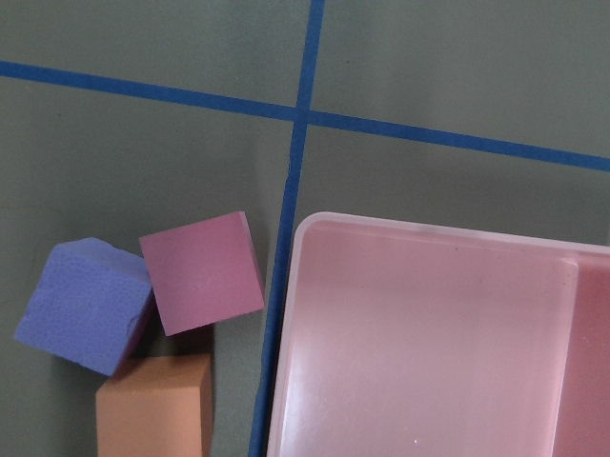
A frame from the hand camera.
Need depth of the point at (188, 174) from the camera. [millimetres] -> 311
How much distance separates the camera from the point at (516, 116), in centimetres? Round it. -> 33
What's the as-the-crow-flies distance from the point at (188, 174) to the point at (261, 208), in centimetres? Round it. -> 6
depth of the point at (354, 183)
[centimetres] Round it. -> 32
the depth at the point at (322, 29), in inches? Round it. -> 12
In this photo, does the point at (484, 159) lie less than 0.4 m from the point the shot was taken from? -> yes
